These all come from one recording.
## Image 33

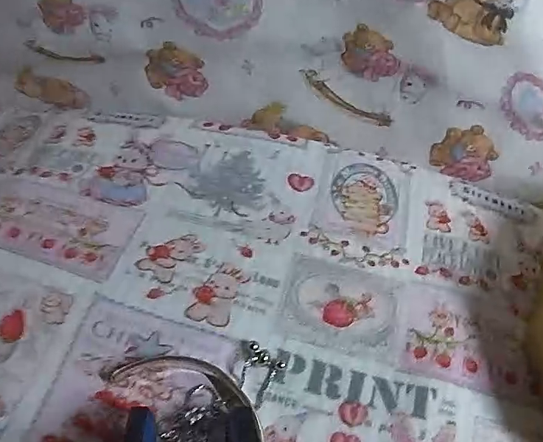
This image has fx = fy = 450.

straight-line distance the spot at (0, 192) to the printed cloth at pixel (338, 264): 14.6 centimetres
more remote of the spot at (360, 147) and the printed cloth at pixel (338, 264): the spot at (360, 147)
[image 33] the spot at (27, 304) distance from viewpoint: 13.9 centimetres
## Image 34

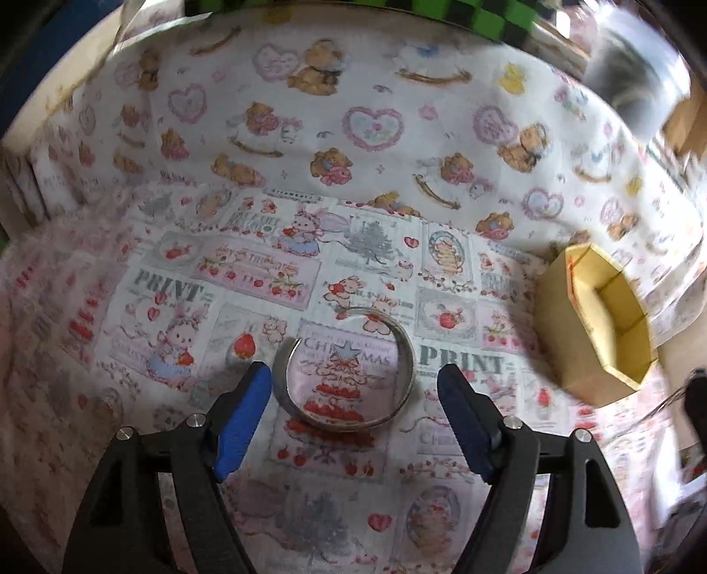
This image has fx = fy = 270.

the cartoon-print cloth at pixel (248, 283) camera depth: 14.1 centimetres
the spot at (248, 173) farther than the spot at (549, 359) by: 3.7 centimetres
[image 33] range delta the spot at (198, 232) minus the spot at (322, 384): 3.5 centimetres
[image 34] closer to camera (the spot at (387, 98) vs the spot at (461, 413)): the spot at (461, 413)
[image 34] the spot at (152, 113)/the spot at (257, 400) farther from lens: the spot at (152, 113)
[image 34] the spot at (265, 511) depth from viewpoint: 8.4 centimetres
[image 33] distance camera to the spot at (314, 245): 16.4 centimetres
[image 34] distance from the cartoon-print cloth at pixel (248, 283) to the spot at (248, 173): 9.6 centimetres
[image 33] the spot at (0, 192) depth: 17.4 centimetres
